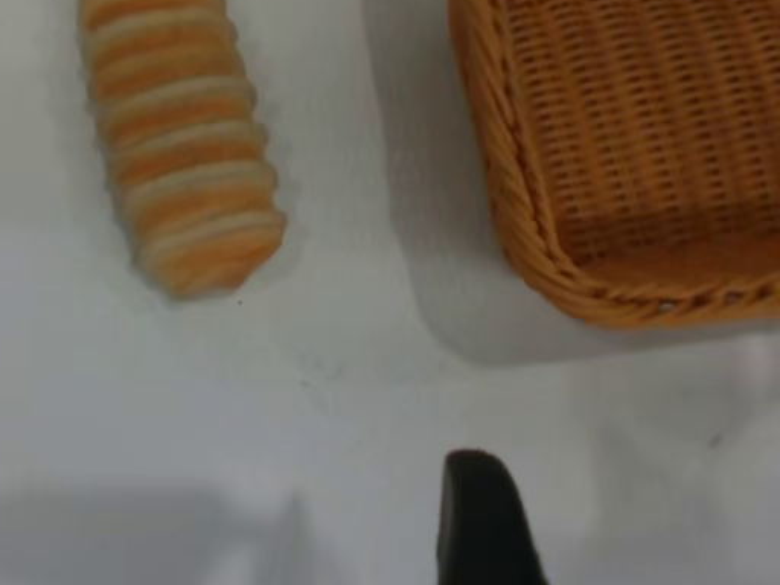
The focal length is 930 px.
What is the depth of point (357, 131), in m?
0.376
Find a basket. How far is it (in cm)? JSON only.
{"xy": [619, 49], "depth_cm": 40.8}
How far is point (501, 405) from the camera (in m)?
0.352
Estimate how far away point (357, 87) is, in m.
0.382
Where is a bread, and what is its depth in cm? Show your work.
Pixel: (192, 179)
Endpoints: (99, 135), (254, 96)
Span in pixels = sqrt((254 - 99)**2 + (135 - 96)**2) = 160 px
Real span ~ 5.5 cm
Distance from the camera = focal length * real span / span in pixels = 930 * 5.5 / 160 = 32.0 cm
